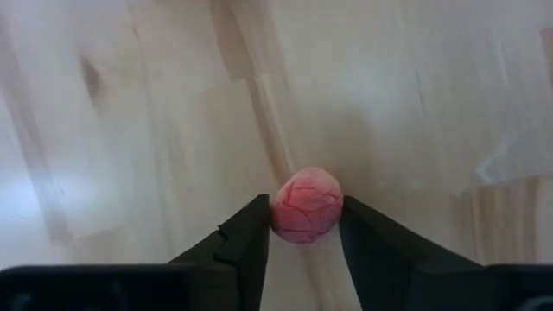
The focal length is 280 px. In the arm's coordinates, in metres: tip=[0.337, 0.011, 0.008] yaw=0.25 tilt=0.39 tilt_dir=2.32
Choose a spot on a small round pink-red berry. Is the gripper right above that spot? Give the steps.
Small round pink-red berry: at (307, 205)
Going straight down, the gripper lands at: (304, 206)
Error right in the image ≈ 0.002 m
Error up in the image ≈ 0.003 m
Image right, in the arm's axes = (cos(yaw), sin(yaw)) = (cos(0.25), sin(0.25)) = (0.969, 0.247)
Image up, in the arm's axes = (-sin(yaw), cos(yaw)) = (-0.247, 0.969)
Move = error right × image right + error up × image up = 0.002 × (0.969, 0.247) + 0.003 × (-0.247, 0.969) = (0.001, 0.003) m
Goal = tip + move = (0.337, 0.011) + (0.001, 0.003) = (0.338, 0.014) m
Distance to move = √(0.001² + 0.003²) = 0.003 m
Lined up (within 0.02 m)? 0.003 < 0.02, so yes
